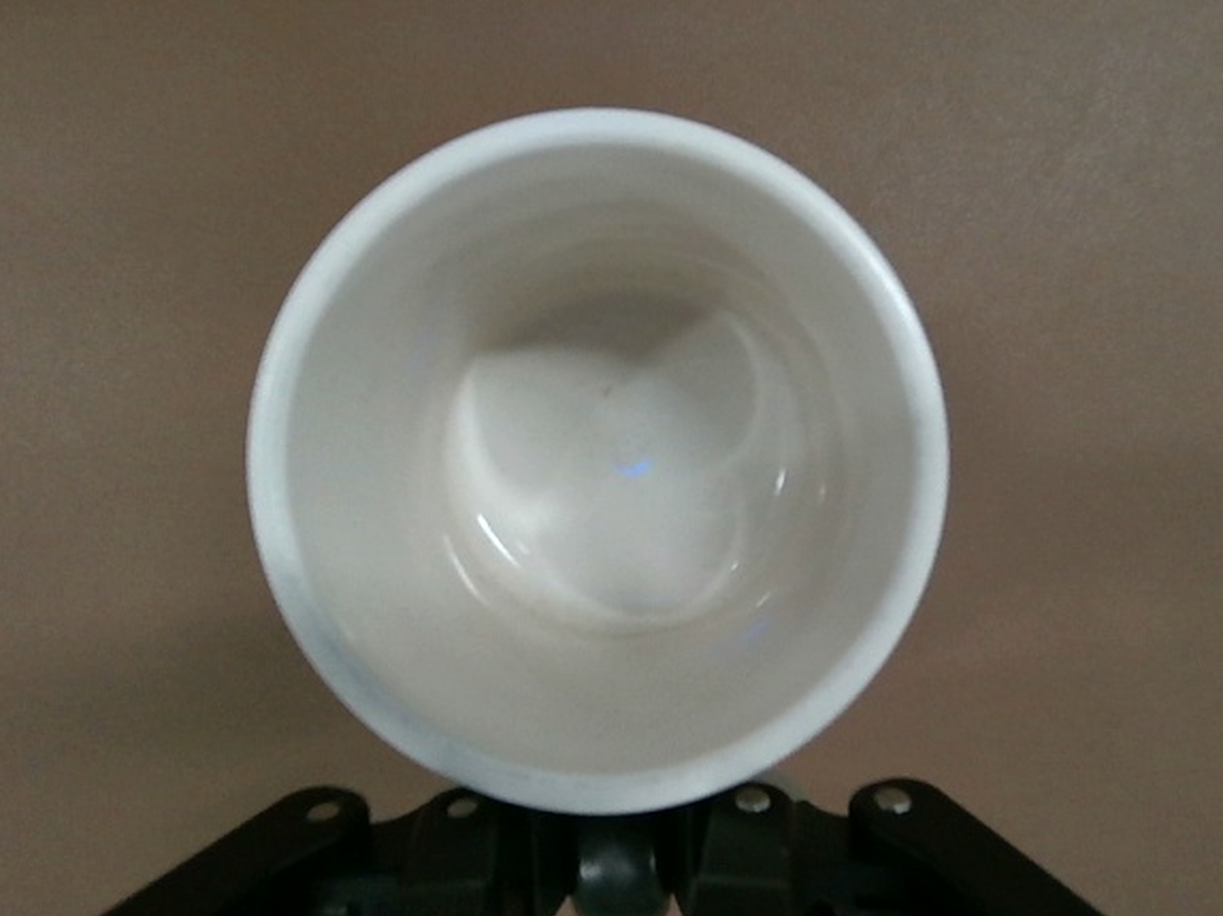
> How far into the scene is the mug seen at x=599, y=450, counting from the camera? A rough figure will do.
About 7 inches from the camera.
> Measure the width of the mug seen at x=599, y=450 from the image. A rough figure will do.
Best guess: 4 inches.
